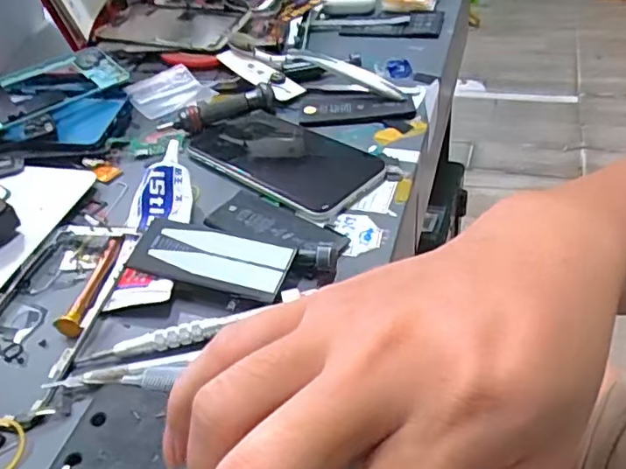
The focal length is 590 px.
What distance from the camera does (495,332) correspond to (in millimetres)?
159

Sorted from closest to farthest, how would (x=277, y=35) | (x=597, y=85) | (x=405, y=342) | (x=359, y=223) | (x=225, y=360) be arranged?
(x=405, y=342)
(x=225, y=360)
(x=359, y=223)
(x=277, y=35)
(x=597, y=85)

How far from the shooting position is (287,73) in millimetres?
541

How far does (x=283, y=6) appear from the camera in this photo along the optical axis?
658mm

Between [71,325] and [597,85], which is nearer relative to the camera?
[71,325]

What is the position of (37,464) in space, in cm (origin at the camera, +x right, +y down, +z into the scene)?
(-12.4, 10.3, 26.6)

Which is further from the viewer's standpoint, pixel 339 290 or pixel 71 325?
pixel 71 325

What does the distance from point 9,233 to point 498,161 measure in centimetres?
156.9

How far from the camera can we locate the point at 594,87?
6.696ft

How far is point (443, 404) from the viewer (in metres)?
0.150

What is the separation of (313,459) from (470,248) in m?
0.094

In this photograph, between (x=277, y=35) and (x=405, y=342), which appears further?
(x=277, y=35)

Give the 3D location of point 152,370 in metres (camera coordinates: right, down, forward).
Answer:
(-0.078, 0.066, 0.287)

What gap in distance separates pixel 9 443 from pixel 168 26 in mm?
472

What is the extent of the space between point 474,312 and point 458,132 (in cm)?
183.1

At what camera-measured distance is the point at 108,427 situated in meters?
0.261

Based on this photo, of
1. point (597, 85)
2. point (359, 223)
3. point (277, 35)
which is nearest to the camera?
point (359, 223)

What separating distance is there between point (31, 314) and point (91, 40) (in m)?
0.368

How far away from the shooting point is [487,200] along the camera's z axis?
62.73 inches

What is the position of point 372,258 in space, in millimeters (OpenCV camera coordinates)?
(36, 15, 358)

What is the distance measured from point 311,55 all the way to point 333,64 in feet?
0.080

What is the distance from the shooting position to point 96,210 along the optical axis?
418 millimetres

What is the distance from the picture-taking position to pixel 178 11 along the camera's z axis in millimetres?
650
